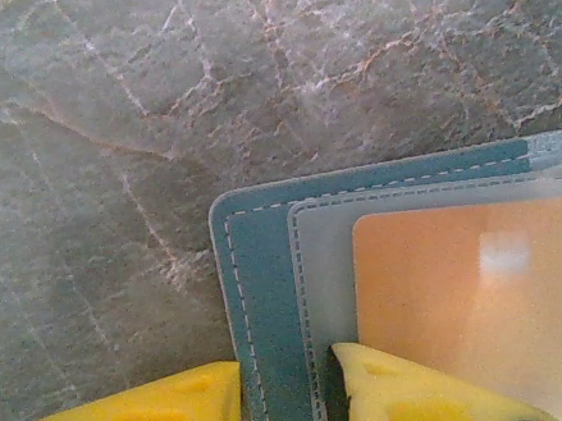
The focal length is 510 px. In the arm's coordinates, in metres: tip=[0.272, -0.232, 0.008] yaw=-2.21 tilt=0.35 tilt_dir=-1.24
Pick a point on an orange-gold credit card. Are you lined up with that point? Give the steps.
Orange-gold credit card: pixel (476, 296)
Where the gripper would land: (285, 369)
Error right in the picture ≈ 0.034 m
Error up in the picture ≈ 0.014 m
Picture right, in the arm's axes = (cos(yaw), sin(yaw)) = (cos(-2.21), sin(-2.21)) = (-0.597, -0.803)
Picture up, in the arm's axes = (-sin(yaw), cos(yaw)) = (0.803, -0.597)
Move = error right × picture right + error up × picture up = 0.034 × (-0.597, -0.803) + 0.014 × (0.803, -0.597) = (-0.009, -0.036) m
Goal = tip + move = (0.272, -0.232) + (-0.009, -0.036) = (0.263, -0.268) m
Distance to move = √((-0.009)² + (-0.036)²) = 0.037 m
Lined up (within 0.02 m)? 0.037 ≥ 0.02, so no
